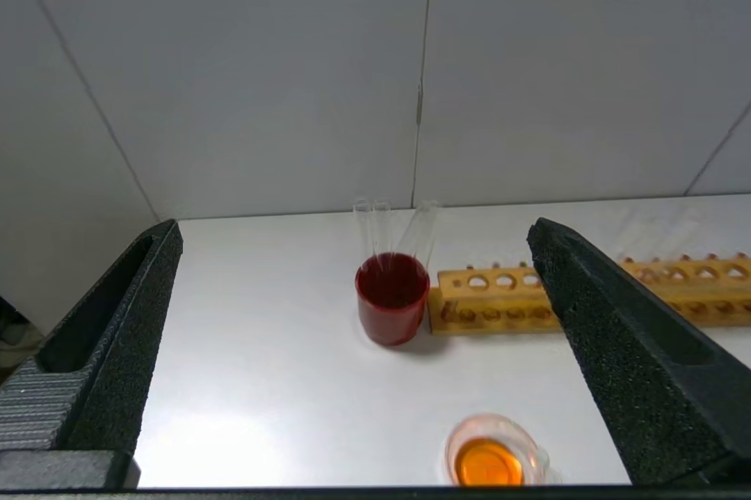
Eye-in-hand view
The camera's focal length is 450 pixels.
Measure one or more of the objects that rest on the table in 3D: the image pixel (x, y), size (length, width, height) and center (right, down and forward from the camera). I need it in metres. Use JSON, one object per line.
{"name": "red cup", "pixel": [392, 289], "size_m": [0.085, 0.079, 0.086], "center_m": [0.019, 0.064, 0.541]}

